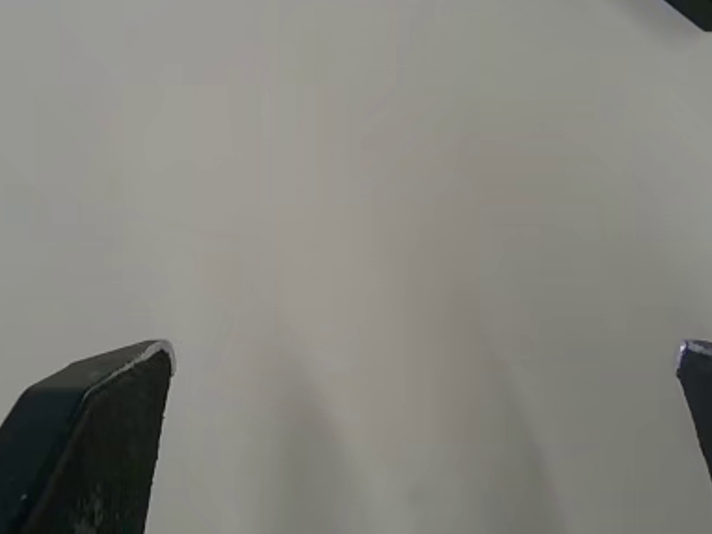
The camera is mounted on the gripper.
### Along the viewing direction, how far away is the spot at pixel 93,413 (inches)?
roughly 2.8 in

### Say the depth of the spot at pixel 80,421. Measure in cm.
roughly 6.9 cm

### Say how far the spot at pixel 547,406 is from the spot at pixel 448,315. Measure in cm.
roughly 2.6 cm

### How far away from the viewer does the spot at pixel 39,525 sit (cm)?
roughly 6.0 cm

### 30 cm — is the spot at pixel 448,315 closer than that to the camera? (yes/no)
yes

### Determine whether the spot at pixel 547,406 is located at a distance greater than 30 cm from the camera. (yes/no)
no

